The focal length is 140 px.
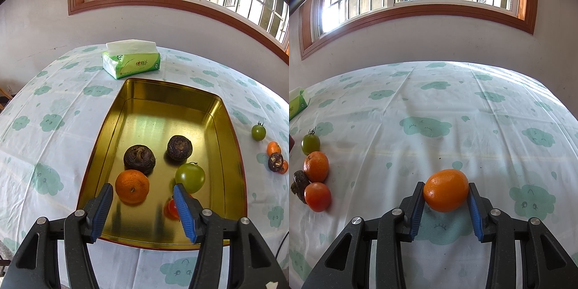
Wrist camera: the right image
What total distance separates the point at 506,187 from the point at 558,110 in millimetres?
324

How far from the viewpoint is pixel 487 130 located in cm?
18.3

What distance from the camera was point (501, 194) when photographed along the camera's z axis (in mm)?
119

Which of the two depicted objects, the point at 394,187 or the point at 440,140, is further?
the point at 440,140

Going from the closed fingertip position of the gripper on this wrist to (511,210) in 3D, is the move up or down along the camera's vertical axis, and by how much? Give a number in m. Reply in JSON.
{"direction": "down", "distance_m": 0.023}

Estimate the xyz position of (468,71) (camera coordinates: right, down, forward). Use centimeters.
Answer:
(10.2, -22.3, 36.3)

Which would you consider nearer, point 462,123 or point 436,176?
point 436,176

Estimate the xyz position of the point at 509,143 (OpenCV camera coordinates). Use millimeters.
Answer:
(103, -2, 166)

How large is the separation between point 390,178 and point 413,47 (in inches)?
27.23

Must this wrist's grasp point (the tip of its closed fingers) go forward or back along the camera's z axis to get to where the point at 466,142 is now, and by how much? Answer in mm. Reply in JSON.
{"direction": "forward", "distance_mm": 41}

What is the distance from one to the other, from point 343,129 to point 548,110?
1.429 ft

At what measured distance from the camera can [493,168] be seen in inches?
5.56

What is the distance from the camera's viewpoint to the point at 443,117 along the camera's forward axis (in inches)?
7.98

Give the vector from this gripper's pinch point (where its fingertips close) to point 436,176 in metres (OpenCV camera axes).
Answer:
(-0.010, -0.017, -0.021)

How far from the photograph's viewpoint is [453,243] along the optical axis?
0.09 meters

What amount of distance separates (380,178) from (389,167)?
1.7cm

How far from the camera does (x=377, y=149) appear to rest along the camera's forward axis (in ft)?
0.54

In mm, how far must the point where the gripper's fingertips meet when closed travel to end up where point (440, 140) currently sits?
64

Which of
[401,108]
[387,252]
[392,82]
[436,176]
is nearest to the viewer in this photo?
[387,252]

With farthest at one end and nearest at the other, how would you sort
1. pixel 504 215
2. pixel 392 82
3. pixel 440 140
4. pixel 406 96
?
pixel 392 82 → pixel 406 96 → pixel 440 140 → pixel 504 215

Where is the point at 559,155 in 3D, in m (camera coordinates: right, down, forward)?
(0.198, 0.015, 0.147)

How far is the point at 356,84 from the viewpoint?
0.34m

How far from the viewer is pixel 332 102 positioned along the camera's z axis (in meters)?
0.28

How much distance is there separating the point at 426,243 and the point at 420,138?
0.395ft

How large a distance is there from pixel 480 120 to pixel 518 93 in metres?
0.19

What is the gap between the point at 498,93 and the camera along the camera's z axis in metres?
0.27

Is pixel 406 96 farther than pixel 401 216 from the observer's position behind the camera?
Yes
